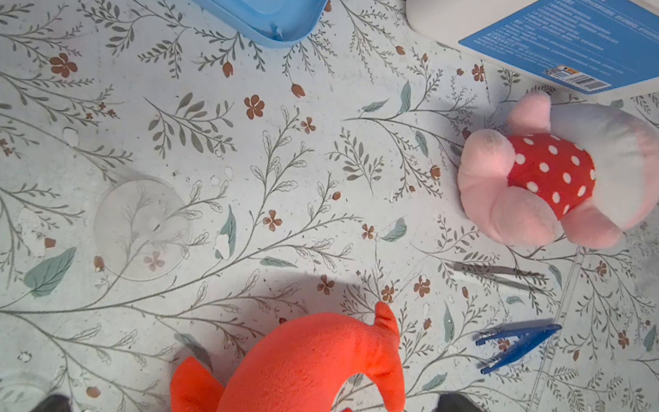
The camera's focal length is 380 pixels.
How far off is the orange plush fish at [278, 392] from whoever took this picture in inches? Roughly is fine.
Around 8 in
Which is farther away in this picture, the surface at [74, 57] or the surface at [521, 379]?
The surface at [521, 379]
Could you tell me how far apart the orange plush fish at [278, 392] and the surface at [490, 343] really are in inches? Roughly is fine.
Around 9 in
